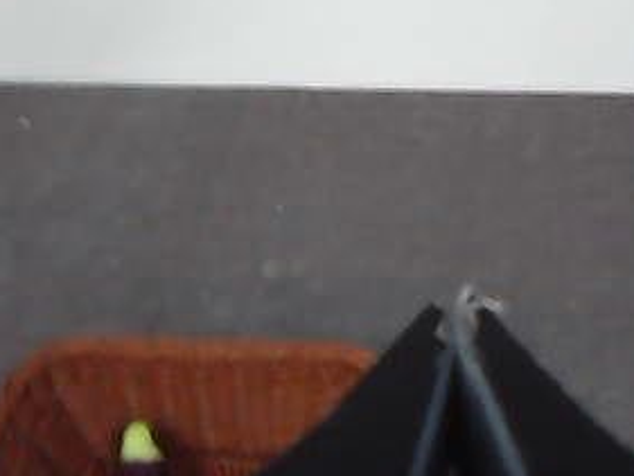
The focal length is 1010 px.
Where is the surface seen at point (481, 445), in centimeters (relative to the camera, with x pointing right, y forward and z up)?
(1.6, 10.2, -2.1)

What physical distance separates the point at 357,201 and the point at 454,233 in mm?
72

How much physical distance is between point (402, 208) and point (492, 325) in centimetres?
56.1

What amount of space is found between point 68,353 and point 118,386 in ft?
0.097

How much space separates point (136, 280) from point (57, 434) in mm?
136

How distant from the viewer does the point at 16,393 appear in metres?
0.527

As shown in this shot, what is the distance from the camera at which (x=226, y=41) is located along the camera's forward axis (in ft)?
2.524

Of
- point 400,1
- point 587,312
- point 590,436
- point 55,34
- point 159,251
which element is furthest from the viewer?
point 55,34

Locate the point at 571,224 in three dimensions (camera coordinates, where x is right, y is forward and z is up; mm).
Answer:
(167, 660, 8)

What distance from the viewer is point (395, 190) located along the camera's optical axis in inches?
27.40

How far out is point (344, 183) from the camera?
705mm

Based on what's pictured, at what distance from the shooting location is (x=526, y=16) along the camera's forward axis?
2.357 feet

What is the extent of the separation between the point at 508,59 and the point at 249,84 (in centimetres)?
20.1

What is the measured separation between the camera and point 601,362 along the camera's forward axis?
1.911 ft

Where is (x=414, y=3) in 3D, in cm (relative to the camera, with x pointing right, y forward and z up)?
(6.9, 72.4, 17.0)

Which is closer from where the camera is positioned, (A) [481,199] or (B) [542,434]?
(B) [542,434]

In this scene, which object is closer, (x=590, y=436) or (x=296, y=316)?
(x=590, y=436)

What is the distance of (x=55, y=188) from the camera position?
28.46 inches

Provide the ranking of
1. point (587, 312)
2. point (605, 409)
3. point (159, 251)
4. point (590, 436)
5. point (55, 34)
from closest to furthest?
point (590, 436), point (605, 409), point (587, 312), point (159, 251), point (55, 34)

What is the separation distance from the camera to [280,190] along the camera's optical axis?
704 mm

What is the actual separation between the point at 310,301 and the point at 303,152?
0.140 meters

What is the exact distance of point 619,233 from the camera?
2.136 feet

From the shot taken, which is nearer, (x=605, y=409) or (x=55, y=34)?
(x=605, y=409)
